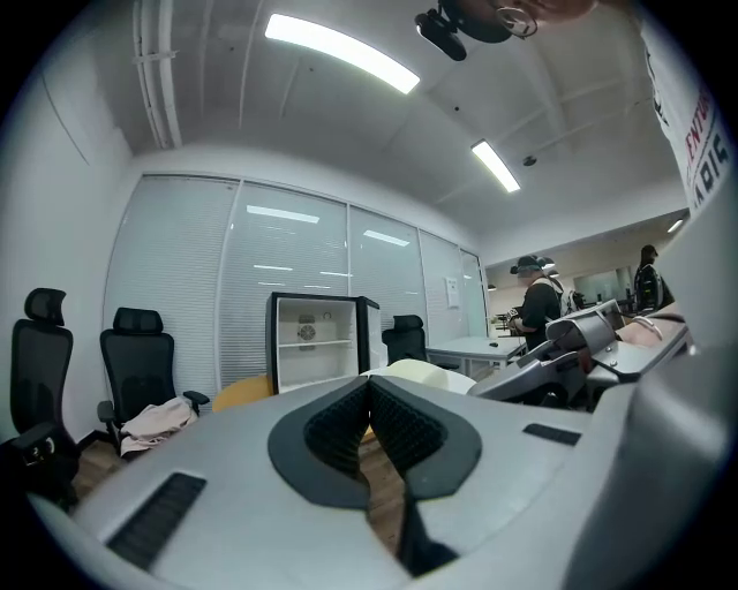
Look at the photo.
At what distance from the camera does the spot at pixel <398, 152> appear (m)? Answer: 2.24
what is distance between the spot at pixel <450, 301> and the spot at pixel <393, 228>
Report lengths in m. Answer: 1.36
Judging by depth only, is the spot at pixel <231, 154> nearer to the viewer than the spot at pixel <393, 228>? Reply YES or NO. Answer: YES
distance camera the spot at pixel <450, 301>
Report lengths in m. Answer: 2.47
